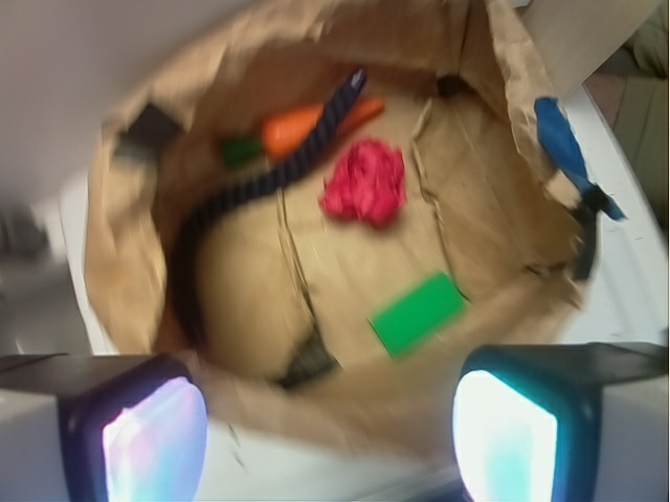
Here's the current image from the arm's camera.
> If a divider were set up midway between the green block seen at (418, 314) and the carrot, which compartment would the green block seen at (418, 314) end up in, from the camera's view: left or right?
right
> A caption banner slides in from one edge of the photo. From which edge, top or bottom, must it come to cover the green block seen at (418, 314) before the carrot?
bottom
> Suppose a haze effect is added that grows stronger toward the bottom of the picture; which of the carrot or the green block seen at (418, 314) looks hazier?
the green block
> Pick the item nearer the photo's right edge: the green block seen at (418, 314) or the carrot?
the green block
